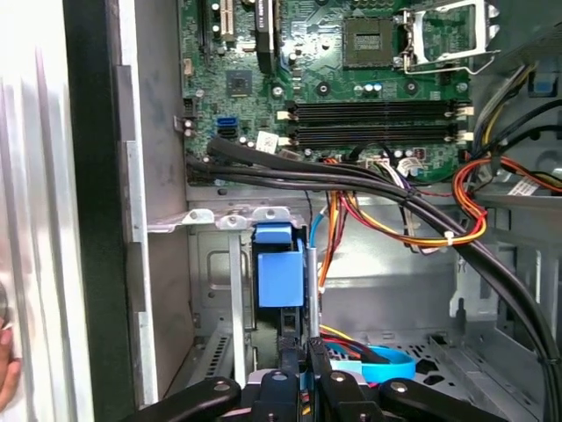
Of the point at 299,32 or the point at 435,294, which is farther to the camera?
the point at 435,294

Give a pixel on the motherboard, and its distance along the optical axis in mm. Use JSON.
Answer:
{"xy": [334, 79], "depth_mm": 294}

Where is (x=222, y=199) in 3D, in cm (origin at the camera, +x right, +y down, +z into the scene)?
(-5.3, -1.4, 31.2)

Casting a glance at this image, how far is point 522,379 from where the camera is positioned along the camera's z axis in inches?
9.50

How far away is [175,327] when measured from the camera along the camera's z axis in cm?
26.1

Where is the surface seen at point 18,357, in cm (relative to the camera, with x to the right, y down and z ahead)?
(-25.5, 13.8, 33.3)

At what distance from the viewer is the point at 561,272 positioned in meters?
0.205

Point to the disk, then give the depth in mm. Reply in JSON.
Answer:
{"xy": [281, 277], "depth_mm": 165}

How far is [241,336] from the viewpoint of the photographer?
17.1 centimetres

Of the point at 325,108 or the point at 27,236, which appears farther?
the point at 27,236

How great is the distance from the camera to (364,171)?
24.4cm

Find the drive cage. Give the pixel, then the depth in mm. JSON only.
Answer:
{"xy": [224, 221], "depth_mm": 162}

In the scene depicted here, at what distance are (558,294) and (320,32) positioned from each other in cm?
25.7

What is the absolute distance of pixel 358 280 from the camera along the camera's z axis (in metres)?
0.325

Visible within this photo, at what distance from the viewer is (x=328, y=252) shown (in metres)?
0.253

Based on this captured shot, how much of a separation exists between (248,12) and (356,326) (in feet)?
0.966

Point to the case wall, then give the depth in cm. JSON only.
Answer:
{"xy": [162, 158], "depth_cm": 25.2}

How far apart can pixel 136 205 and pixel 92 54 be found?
6.4 centimetres

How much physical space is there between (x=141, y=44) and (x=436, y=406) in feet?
0.790

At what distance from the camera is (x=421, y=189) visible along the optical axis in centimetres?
30.4

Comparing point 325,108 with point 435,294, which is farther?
point 435,294
